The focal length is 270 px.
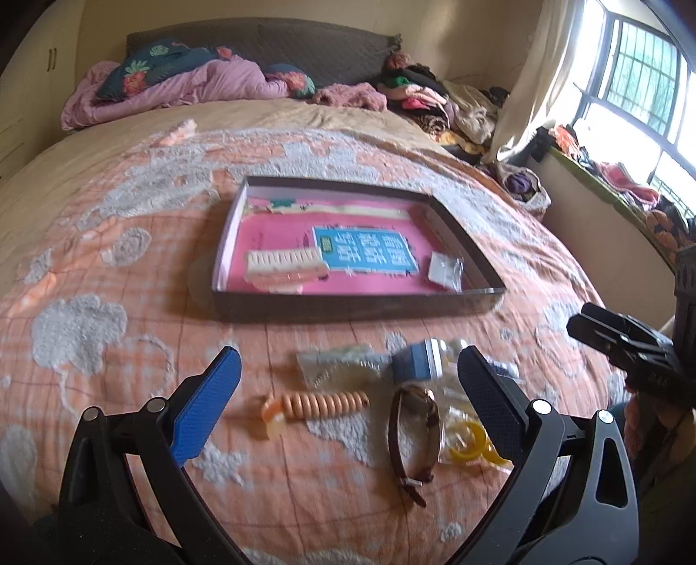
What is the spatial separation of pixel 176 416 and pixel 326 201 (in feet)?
1.211

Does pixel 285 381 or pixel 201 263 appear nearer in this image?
pixel 285 381

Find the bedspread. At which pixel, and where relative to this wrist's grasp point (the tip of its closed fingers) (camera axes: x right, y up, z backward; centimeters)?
(131,348), offset (-18.2, -2.5, -3.5)

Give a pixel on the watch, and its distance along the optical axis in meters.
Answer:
[413, 439], 0.178 meters

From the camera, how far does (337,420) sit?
18.1 centimetres

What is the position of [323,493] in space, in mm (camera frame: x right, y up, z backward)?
(-16, -147, -138)

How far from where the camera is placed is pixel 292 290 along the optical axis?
0.247 meters

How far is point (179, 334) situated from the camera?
0.191 metres

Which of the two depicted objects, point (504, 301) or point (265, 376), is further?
point (504, 301)

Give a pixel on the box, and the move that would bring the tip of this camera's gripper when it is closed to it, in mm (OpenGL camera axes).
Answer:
[357,304], offset (9, 11, -96)

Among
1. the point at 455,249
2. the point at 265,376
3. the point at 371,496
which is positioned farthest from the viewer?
the point at 455,249

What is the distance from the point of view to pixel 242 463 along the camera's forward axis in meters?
0.139

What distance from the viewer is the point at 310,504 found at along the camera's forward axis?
0.130 metres

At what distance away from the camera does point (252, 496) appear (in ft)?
0.408

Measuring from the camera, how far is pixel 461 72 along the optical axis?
1668 millimetres

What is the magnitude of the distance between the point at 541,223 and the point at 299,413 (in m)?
1.965

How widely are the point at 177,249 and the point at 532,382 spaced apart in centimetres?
42.8

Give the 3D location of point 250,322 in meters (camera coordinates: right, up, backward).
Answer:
(-0.083, -0.039, -0.218)

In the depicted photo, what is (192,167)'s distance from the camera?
1.347ft

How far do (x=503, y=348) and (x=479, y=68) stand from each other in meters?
2.481
